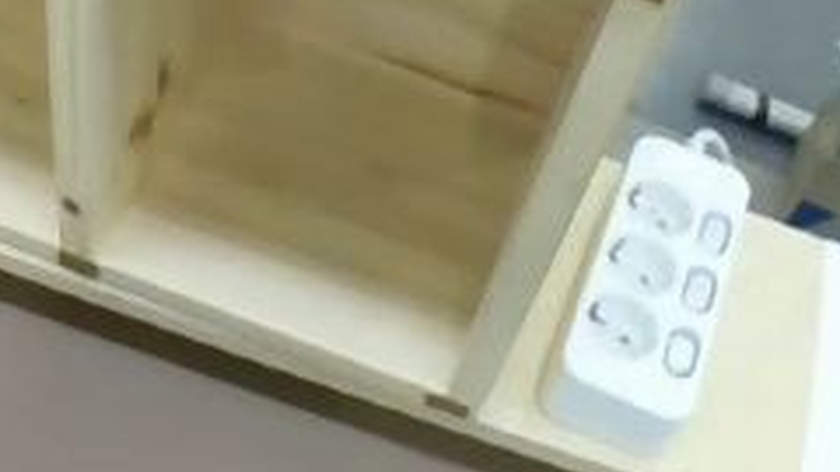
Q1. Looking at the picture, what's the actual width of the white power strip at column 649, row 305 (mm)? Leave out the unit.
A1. 71

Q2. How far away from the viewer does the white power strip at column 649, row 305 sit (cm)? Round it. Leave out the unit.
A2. 63

